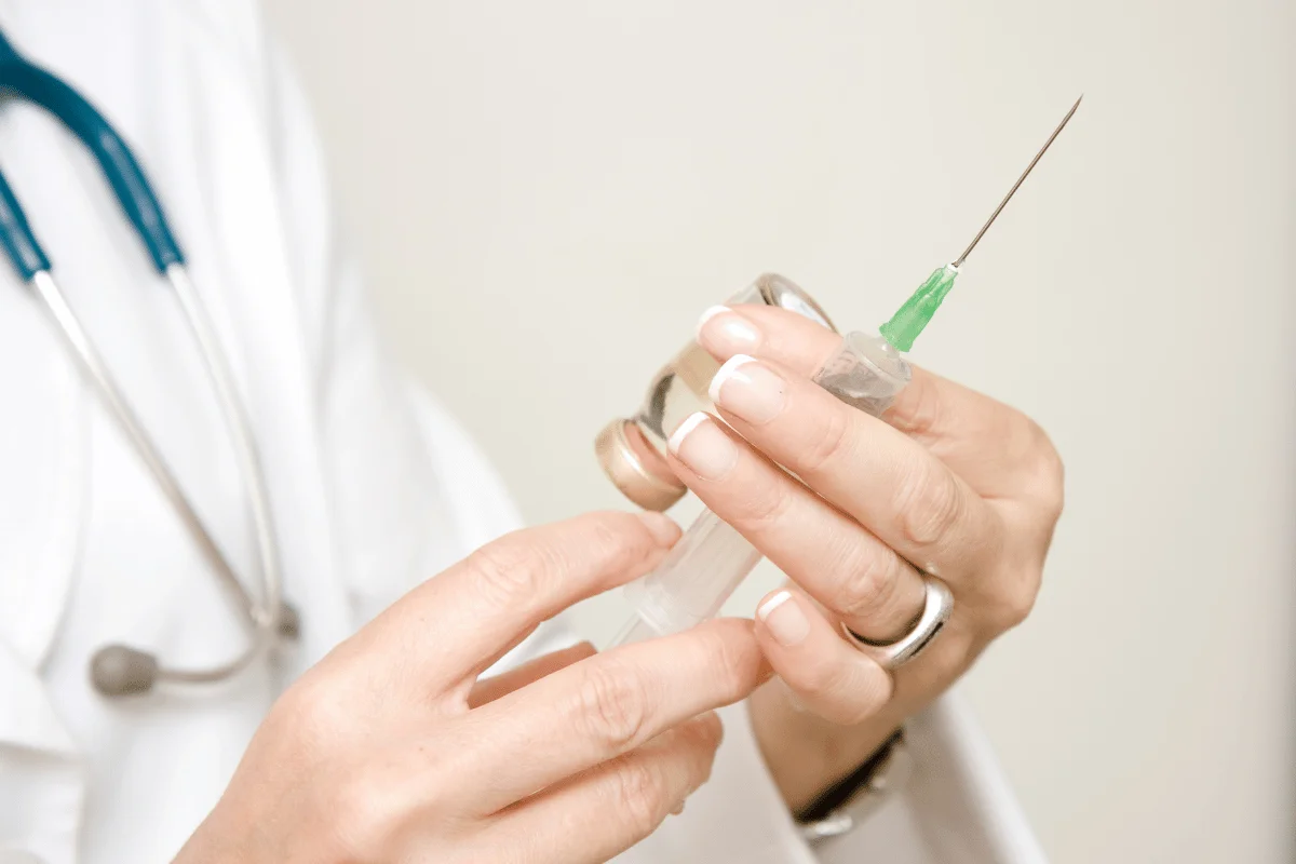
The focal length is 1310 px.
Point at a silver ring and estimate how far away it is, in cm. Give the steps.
Pixel: (914, 636)
Edge pixels: (873, 658), (953, 596)
Size in pixels = √((953 − 873)² + (658 − 596)²) = 101 px
Physical size ≈ 1.9 cm
Depth = focal length × physical size ÷ size in pixels = 1310 × 1.9 ÷ 101 = 24.6 cm
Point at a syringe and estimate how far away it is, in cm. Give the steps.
Pixel: (841, 378)
Edge pixels: (623, 643), (1082, 95)
Size in pixels = √((1082 − 623)² + (643 − 95)²) = 715 px
Physical size ≈ 13.8 cm
Depth = focal length × physical size ÷ size in pixels = 1310 × 13.8 ÷ 715 = 25.3 cm
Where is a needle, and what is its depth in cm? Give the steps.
Pixel: (1016, 184)
Edge pixels: (955, 267), (1083, 95)
Size in pixels = √((1083 − 955)² + (267 − 95)²) = 214 px
Physical size ≈ 3.7 cm
Depth = focal length × physical size ÷ size in pixels = 1310 × 3.7 ÷ 214 = 22.6 cm
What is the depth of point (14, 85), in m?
0.307
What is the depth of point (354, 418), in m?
0.342
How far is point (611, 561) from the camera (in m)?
0.242
